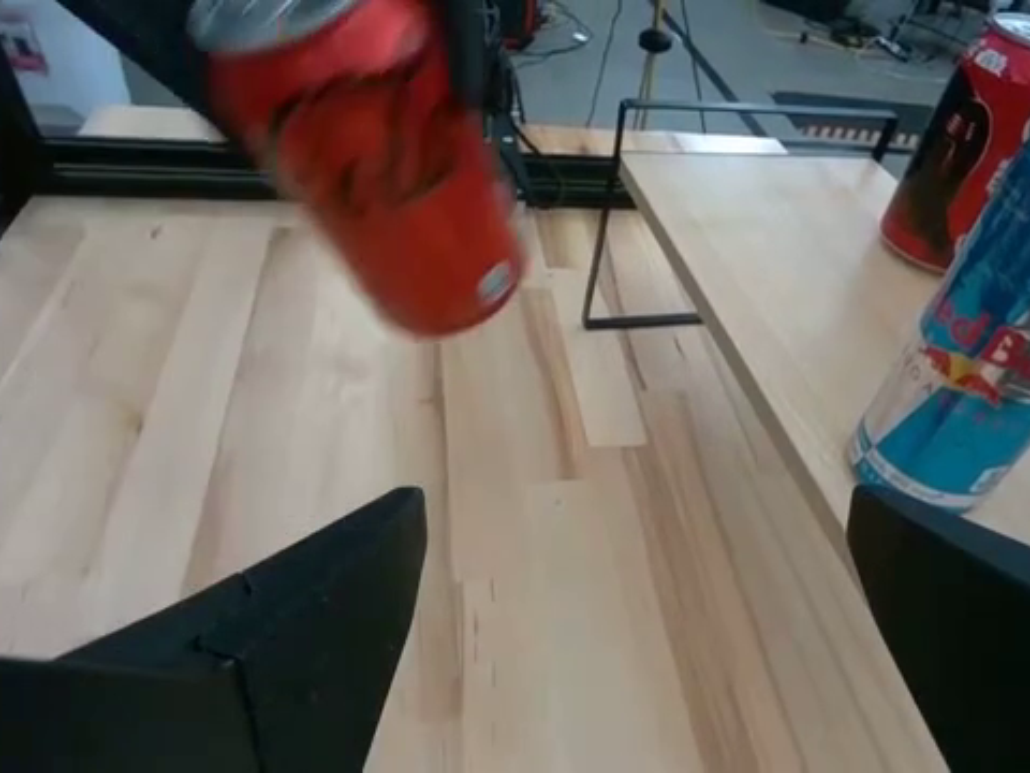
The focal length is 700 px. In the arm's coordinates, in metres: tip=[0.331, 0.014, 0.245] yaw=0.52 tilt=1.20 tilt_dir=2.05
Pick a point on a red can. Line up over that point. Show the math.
Red can: pixel (331, 86)
Where the gripper would land: below the image
Gap right in the image ≈ -0.077 m
Gap up in the image ≈ 0.112 m
Image right, in the arm's axes = (cos(yaw), sin(yaw)) = (cos(0.52), sin(0.52)) = (0.868, 0.497)
Image up, in the arm's axes = (-sin(yaw), cos(yaw)) = (-0.497, 0.868)
Move = gap right × image right + gap up × image up = -0.077 × (0.868, 0.497) + 0.112 × (-0.497, 0.868) = (-0.122, 0.059) m
New position = tip + move = (0.331, 0.014) + (-0.122, 0.059) = (0.209, 0.073) m
Length of the move = √((-0.122)² + 0.059²) = 0.136 m
Lined up to begin with (within 0.02 m)? 0.136 ≥ 0.02, so no
